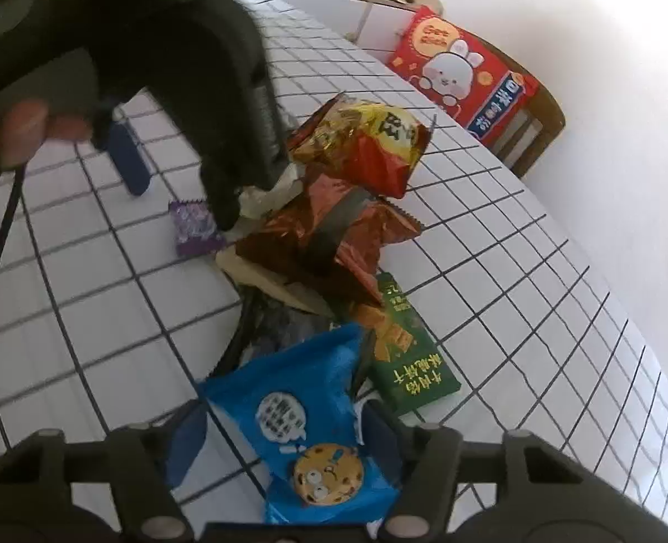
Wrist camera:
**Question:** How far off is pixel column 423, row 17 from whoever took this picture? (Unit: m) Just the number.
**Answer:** 0.784

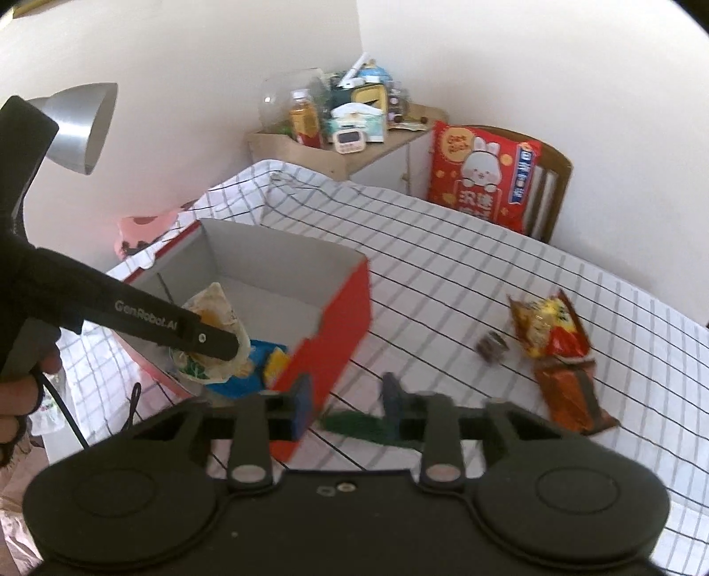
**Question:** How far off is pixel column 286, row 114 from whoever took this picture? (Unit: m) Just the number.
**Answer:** 0.658

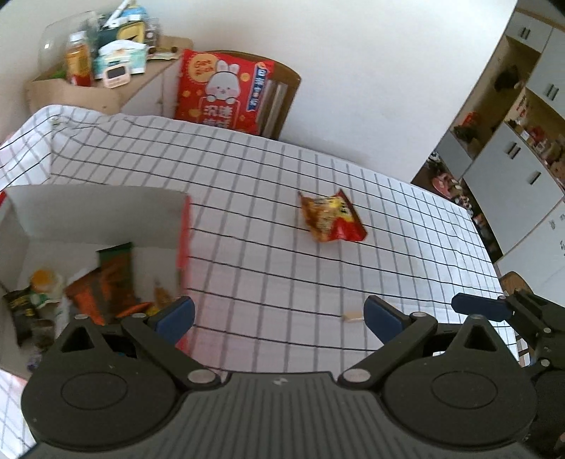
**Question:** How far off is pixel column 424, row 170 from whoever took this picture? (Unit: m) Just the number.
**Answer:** 2.008

